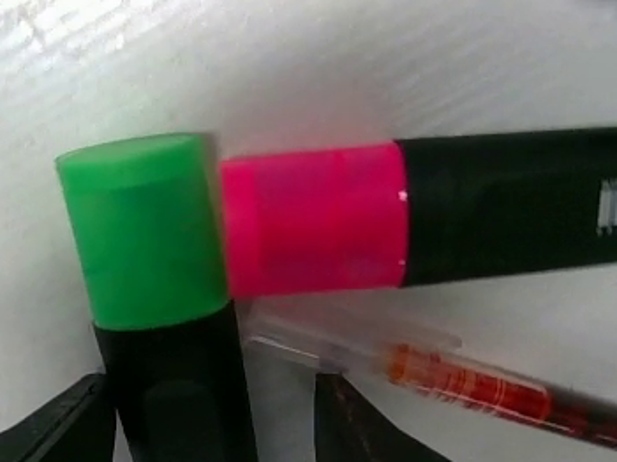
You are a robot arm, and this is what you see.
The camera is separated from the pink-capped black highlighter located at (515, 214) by 5 in.
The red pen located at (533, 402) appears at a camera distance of 6 in.
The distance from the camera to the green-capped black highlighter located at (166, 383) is 5 in.
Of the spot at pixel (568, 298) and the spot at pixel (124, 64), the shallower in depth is the spot at pixel (124, 64).
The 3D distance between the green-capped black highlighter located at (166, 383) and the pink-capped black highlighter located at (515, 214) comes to 3 in.
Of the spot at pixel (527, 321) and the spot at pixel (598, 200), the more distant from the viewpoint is the spot at pixel (527, 321).
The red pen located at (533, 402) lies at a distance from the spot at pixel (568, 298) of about 1 in.
